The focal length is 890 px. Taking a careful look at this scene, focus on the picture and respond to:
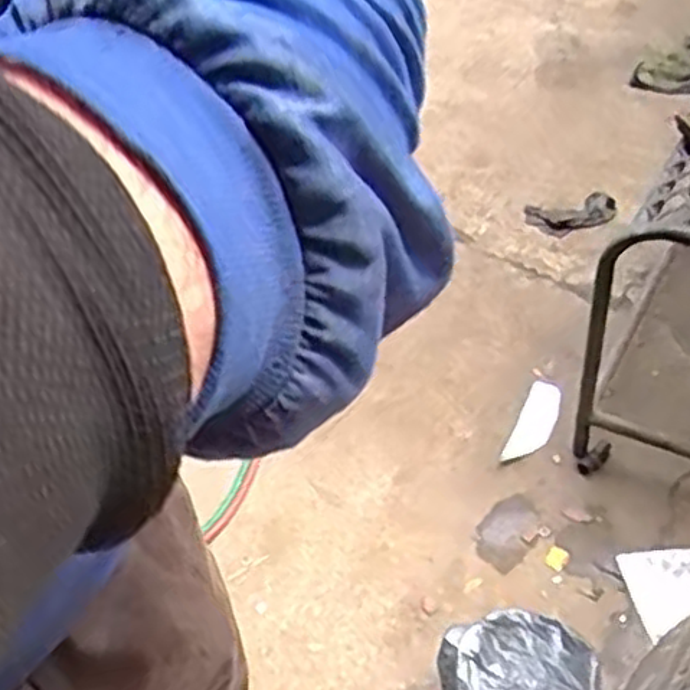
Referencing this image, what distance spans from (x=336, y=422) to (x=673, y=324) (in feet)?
2.283

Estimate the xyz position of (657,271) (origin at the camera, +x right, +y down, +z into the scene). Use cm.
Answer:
(63.1, -14.6, 179.5)

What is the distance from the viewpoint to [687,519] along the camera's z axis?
1.479 meters

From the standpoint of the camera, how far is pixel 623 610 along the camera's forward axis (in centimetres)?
134.9

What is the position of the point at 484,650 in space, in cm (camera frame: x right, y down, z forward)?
(17.9, 39.1, 111.2)

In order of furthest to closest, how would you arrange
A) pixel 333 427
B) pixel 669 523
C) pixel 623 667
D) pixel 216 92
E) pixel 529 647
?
pixel 333 427, pixel 669 523, pixel 623 667, pixel 529 647, pixel 216 92

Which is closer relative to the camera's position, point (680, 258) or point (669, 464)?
point (669, 464)

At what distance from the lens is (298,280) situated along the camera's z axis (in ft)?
0.598

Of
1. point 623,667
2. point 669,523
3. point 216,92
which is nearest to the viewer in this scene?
point 216,92

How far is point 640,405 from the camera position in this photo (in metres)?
1.743

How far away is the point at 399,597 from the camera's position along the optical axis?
4.576ft

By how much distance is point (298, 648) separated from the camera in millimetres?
1351

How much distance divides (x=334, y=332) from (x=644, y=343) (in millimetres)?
1697

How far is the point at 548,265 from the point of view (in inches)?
76.72

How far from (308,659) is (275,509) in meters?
0.310

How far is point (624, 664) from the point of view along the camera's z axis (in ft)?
4.243

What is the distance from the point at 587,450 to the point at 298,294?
1453 mm

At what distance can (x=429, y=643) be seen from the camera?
4.400 feet

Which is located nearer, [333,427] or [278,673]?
[278,673]

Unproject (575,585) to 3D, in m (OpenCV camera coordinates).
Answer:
(0.369, 0.385, 1.392)

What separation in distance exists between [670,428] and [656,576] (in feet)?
1.291

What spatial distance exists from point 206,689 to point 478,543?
871 millimetres

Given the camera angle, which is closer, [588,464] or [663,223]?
[663,223]
